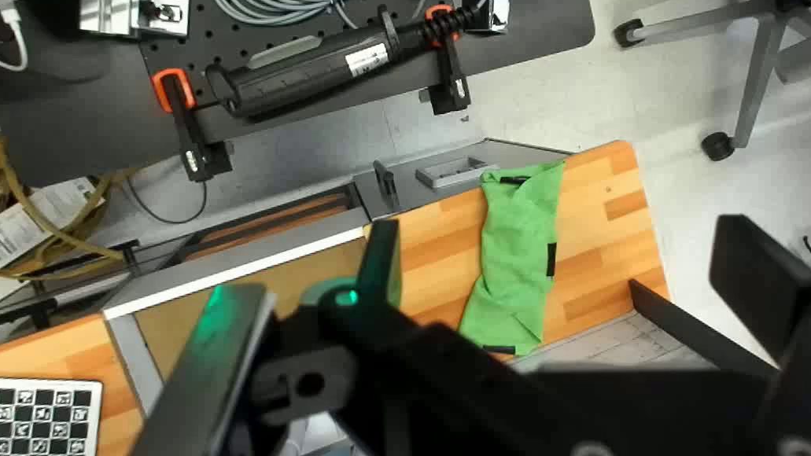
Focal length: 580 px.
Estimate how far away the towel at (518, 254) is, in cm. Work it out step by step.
True size ≈ 10.3 cm
Opposite edges: (481, 249), (555, 260)
Size in the image = √((555 - 481)² + (260 - 249)²) = 75 px
Depth = focal length · true size / size in the image = 580 · 10.3 / 75 = 79.7 cm
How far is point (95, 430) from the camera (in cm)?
71.0
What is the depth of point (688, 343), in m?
0.719
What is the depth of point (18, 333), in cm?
72.8
